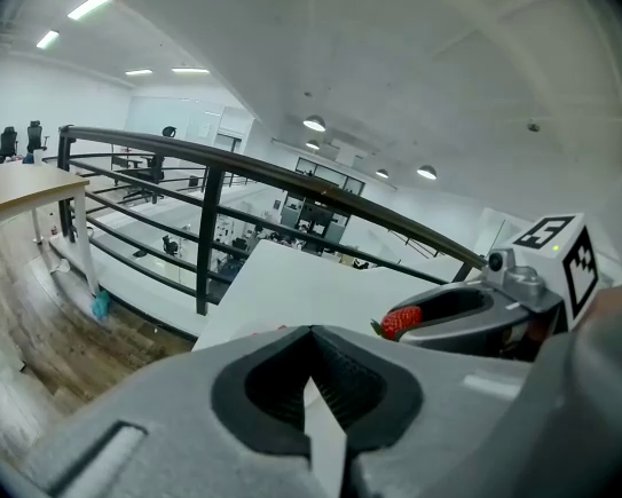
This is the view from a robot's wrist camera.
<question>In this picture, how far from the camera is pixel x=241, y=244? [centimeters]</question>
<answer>approx. 585.4 centimetres</answer>
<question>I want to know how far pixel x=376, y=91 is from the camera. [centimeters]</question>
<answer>approx. 309.7 centimetres</answer>
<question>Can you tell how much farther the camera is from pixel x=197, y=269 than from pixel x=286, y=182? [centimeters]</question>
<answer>approx. 16.0 centimetres</answer>
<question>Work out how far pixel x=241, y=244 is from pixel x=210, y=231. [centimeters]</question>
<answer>approx. 552.9 centimetres</answer>
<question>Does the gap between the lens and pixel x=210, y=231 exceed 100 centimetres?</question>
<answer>no</answer>
